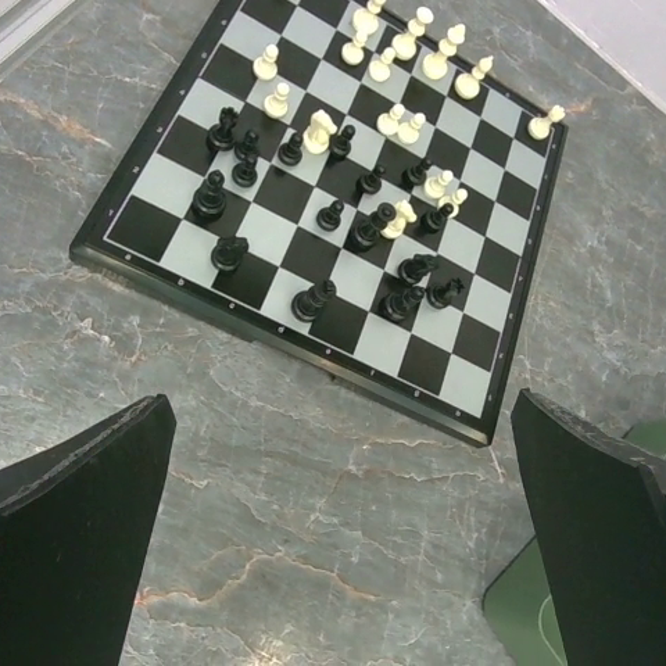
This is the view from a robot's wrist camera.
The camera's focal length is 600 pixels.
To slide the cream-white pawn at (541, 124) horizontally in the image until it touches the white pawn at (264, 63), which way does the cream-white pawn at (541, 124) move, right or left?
Left
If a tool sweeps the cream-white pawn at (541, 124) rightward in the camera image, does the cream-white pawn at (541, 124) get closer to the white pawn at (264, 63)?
No
